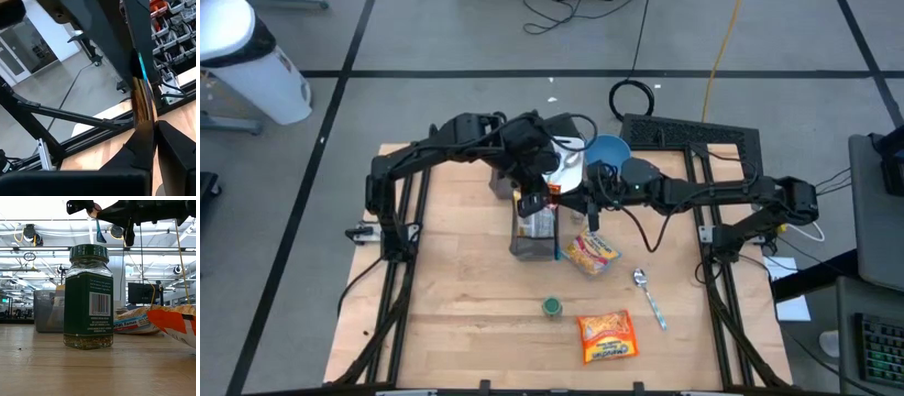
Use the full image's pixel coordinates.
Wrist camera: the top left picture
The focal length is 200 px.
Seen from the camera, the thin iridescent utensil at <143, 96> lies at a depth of 105 millimetres.
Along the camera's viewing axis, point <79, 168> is 609 millimetres out.
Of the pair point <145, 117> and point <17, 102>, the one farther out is point <17, 102>.
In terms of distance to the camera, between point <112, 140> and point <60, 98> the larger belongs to point <60, 98>.
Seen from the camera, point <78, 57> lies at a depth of 5520 millimetres.
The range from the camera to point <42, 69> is 5927 millimetres.
